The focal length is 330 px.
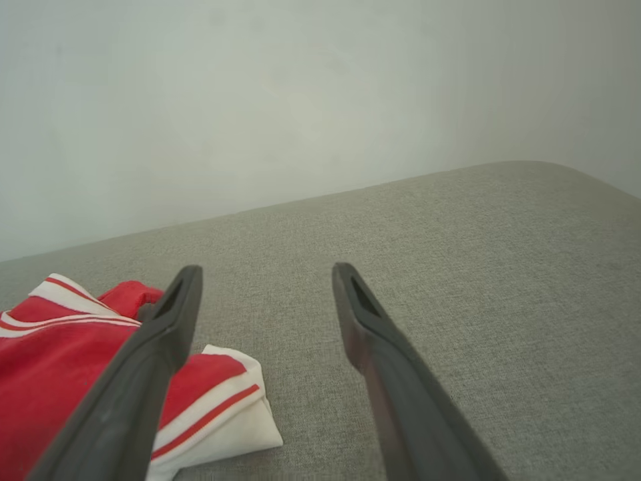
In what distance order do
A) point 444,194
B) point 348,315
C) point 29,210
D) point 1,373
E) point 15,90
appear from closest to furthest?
point 348,315, point 1,373, point 444,194, point 15,90, point 29,210

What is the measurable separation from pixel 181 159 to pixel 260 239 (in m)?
0.26

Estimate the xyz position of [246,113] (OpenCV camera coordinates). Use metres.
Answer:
(-0.108, -0.185, 0.469)

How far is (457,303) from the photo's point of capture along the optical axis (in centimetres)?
22.3

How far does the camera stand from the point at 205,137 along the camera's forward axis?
47.8 cm

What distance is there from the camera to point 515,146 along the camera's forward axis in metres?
0.54

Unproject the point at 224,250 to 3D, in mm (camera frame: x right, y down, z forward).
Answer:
(-93, 10, 311)

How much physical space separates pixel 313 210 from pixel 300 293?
0.473ft

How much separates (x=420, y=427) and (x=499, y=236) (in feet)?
0.82

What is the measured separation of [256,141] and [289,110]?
6.7 cm

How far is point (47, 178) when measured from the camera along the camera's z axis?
0.47 metres

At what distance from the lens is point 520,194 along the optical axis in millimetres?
343

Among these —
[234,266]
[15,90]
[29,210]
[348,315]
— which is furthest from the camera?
[29,210]

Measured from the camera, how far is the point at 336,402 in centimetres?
17.6

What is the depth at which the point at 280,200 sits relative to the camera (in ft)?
1.78

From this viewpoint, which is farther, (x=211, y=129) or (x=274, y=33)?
(x=211, y=129)

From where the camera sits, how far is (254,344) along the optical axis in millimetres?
210

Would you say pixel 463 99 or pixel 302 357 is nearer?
pixel 302 357

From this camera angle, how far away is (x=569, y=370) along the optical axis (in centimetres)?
17.9

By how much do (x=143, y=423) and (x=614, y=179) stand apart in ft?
2.48

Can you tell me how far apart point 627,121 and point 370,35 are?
1.386 ft

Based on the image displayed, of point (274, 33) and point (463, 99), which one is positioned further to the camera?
point (463, 99)

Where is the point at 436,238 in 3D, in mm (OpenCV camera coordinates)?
(96, -2, 286)
